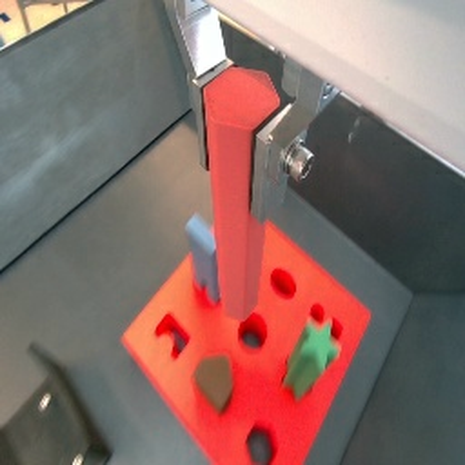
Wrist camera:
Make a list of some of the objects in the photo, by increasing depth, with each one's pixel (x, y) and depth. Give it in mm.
1. green star-shaped block: [316, 349]; 251 mm
2. brown block: [213, 375]; 290 mm
3. blue block: [202, 242]; 299 mm
4. black metal bracket: [51, 427]; 351 mm
5. red board with holes: [178, 326]; 368 mm

